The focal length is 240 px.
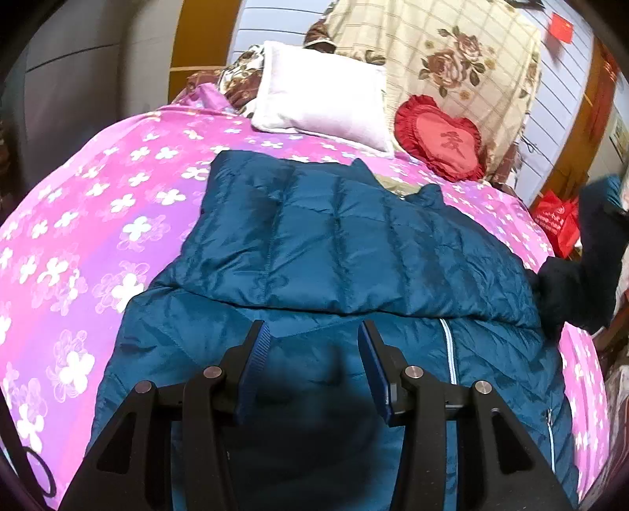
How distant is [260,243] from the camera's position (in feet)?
0.617

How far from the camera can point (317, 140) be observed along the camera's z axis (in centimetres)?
54.2

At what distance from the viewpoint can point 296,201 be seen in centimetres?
24.3

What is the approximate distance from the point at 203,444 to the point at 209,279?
0.131m

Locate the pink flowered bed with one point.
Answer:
[98,204]

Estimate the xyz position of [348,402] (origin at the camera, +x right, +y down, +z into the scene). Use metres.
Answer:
(0.021, 0.089, 0.136)

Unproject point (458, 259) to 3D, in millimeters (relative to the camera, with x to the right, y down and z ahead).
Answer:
(172, -5, 254)

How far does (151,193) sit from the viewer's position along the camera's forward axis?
10.41 inches

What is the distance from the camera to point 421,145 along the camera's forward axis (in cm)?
76.0

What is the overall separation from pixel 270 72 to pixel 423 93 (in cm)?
60.0

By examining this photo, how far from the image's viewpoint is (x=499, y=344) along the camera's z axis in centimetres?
19.6

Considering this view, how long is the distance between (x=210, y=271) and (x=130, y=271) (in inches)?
4.04

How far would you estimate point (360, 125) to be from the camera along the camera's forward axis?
23.13 inches

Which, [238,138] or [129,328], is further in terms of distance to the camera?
[238,138]

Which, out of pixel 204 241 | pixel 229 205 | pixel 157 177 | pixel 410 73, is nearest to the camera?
pixel 204 241

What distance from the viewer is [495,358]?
0.606 feet

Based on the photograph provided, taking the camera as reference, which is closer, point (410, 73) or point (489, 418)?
point (489, 418)
